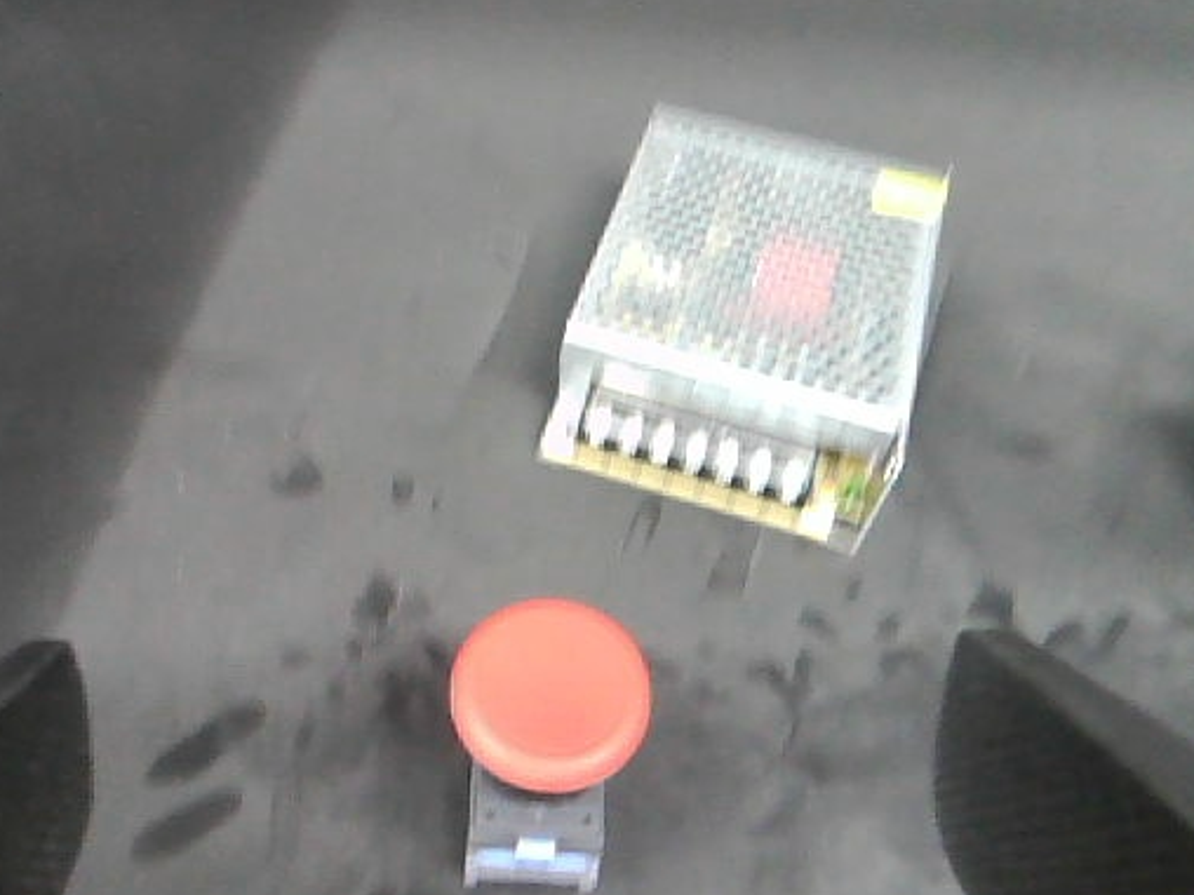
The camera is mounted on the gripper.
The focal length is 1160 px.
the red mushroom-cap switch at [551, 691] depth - 22.5 cm.
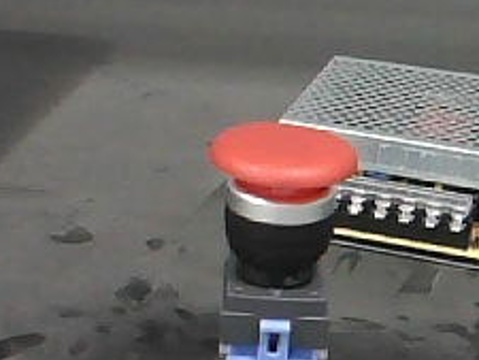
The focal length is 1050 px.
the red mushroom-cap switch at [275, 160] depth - 26.4 cm.
